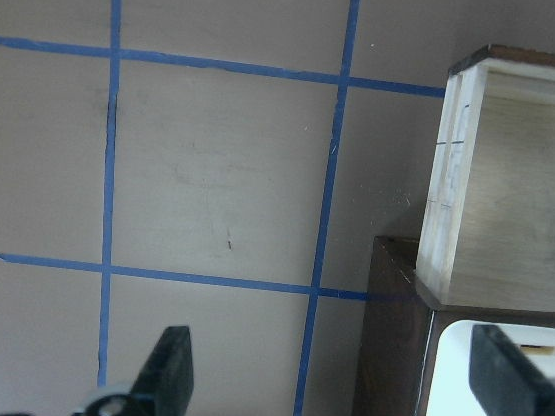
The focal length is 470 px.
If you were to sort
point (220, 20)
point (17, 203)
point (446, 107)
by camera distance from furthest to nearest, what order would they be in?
point (17, 203)
point (220, 20)
point (446, 107)

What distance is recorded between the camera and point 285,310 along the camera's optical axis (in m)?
0.538

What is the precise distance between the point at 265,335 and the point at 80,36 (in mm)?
380

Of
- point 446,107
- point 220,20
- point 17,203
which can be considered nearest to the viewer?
point 446,107

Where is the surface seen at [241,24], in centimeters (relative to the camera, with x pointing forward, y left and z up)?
(48.2, 3.6, 18.8)

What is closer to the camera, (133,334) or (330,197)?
(330,197)

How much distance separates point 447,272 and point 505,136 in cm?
12.8

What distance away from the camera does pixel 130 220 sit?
523mm

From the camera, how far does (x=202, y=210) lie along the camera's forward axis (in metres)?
0.518

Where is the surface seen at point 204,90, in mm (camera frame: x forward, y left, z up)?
(495, 76, 124)

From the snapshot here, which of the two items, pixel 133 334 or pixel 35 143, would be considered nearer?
pixel 35 143

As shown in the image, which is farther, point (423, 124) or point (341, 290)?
point (341, 290)

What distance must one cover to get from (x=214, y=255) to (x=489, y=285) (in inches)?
11.32

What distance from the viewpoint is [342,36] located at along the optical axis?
481 millimetres

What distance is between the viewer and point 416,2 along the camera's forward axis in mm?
473

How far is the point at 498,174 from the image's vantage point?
38.3 centimetres

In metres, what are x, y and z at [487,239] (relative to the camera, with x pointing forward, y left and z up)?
(0.388, -0.179, -0.027)

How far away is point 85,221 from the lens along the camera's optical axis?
524mm

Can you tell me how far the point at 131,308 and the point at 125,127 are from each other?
204mm

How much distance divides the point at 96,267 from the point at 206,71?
251mm

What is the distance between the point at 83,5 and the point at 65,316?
341mm

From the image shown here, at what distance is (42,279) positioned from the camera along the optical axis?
21.18 inches

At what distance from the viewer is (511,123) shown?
1.245 ft
